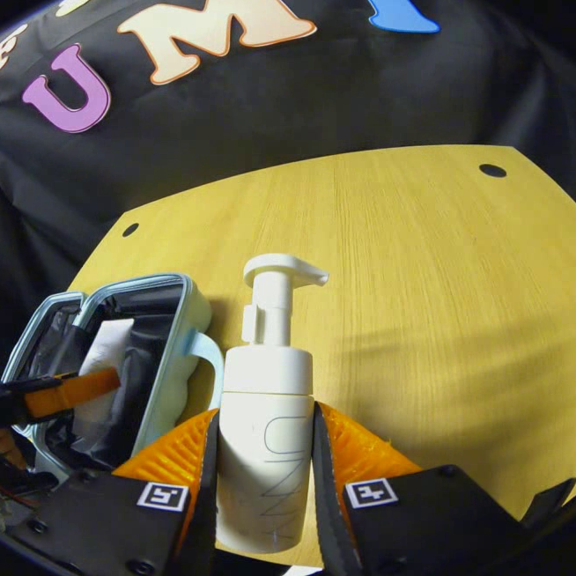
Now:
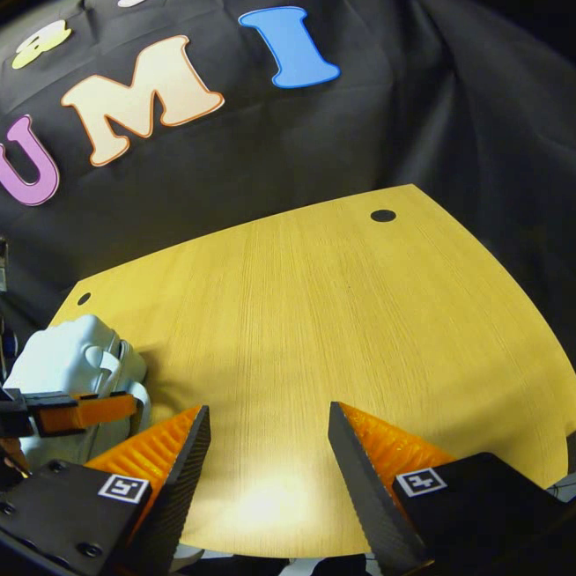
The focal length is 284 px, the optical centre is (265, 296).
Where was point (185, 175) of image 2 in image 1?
[265, 98]
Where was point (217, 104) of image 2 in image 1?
[307, 30]
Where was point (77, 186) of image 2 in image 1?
[131, 107]
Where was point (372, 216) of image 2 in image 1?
[480, 168]
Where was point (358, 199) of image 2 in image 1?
[461, 150]
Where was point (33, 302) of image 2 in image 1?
[71, 236]
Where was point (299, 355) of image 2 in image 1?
[419, 313]
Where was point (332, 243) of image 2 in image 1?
[440, 188]
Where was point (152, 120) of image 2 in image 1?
[230, 40]
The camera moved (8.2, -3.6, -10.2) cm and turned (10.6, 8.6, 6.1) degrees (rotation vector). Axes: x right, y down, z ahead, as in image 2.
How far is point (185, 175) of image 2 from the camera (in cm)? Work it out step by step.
Match in image 1: (265, 98)
Lens distortion: too large to triangulate
Estimated depth ≈ 65.6 cm
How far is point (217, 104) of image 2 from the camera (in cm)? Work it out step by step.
Match in image 1: (307, 30)
Lens distortion: too large to triangulate
Estimated depth ≈ 52.1 cm
